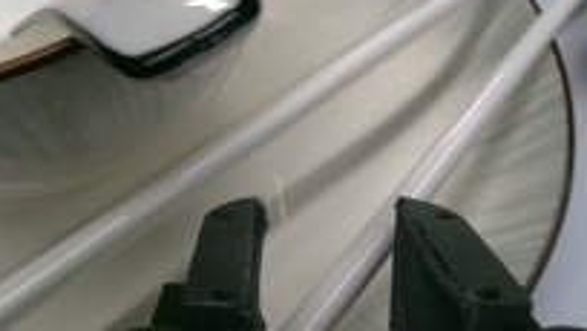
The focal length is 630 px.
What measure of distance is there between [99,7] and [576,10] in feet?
0.517

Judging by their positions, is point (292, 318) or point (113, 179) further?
point (113, 179)

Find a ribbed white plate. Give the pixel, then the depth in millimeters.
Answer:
[499,174], 135 millimeters

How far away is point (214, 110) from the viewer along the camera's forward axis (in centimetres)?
16.2

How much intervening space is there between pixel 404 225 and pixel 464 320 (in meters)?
0.025

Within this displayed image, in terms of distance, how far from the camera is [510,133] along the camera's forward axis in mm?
139

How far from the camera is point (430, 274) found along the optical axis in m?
0.081

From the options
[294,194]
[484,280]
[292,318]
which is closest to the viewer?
[484,280]

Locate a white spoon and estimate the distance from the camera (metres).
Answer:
[148, 10], 0.069 metres

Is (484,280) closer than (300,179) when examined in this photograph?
Yes

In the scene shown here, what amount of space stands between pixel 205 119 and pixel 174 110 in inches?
1.83

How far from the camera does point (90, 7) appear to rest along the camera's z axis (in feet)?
0.240

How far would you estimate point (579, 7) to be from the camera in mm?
189

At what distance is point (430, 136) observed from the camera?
154mm

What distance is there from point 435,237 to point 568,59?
113 mm

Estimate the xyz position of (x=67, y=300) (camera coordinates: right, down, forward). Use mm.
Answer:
(-50, 30, 135)

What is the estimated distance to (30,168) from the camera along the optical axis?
106mm

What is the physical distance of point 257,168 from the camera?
0.504 feet

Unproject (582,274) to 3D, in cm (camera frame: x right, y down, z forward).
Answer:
(6.5, 2.5, 14.2)
